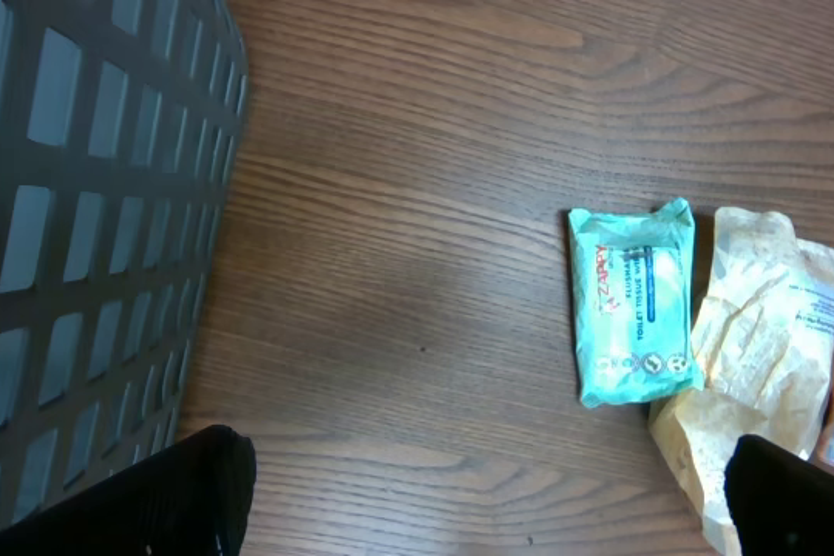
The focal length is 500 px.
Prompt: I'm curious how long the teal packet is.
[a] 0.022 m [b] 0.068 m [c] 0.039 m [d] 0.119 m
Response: d

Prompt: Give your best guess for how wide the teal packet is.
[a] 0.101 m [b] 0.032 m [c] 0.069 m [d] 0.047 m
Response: c

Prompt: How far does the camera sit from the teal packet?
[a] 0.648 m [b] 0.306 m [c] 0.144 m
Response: b

